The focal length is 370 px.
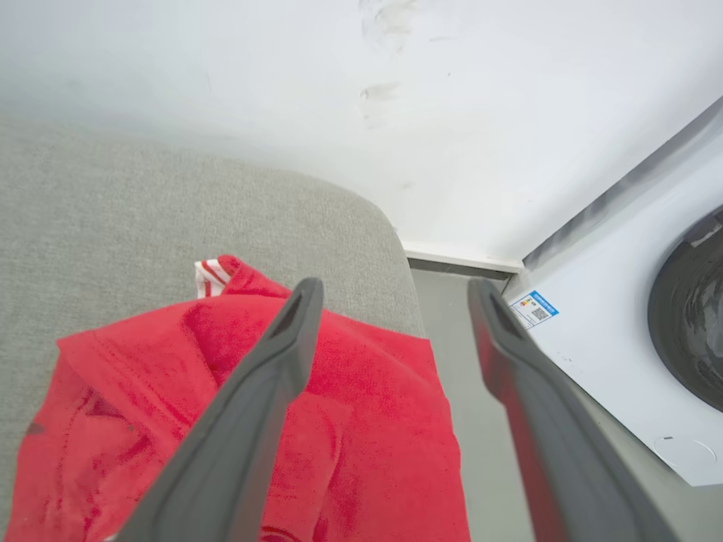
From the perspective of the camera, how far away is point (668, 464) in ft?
2.515

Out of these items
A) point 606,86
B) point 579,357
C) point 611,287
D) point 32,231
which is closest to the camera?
point 32,231

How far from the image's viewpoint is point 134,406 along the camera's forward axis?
6.54 inches

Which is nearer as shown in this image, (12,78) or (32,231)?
(32,231)

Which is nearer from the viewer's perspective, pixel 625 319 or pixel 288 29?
pixel 288 29

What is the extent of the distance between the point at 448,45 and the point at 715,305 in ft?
1.858

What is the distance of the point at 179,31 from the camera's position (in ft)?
1.280

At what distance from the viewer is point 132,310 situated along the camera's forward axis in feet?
0.722

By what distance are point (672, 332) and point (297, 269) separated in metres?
0.663

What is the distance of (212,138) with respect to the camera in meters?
0.493

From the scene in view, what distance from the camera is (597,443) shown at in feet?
0.191

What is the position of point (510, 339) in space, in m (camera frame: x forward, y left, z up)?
(0.080, -0.033, -0.015)

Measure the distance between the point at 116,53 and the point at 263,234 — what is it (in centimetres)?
29.9

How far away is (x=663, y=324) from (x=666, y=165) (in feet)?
0.878

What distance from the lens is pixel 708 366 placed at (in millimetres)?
576

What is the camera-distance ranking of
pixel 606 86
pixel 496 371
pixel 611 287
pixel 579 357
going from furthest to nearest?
pixel 579 357, pixel 611 287, pixel 606 86, pixel 496 371

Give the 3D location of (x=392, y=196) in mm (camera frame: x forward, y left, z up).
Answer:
(606, -52, 124)

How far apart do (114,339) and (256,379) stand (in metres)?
0.137

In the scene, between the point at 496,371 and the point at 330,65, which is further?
the point at 330,65

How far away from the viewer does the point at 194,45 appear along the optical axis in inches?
15.81

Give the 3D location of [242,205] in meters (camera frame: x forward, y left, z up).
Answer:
(0.299, 0.094, 0.053)

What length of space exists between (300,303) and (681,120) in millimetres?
701

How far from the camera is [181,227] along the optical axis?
265mm
